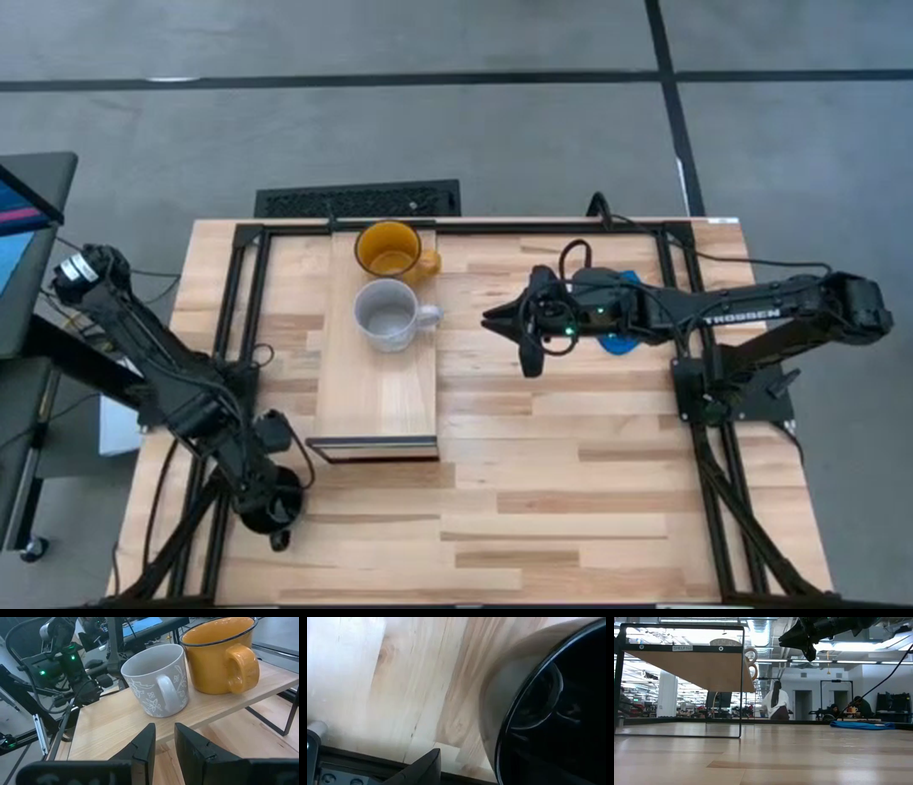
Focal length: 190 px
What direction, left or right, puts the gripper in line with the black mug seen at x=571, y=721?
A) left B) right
B) right
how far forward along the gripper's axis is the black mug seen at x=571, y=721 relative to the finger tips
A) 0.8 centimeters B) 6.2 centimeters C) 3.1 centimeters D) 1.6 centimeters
B) 6.2 centimeters
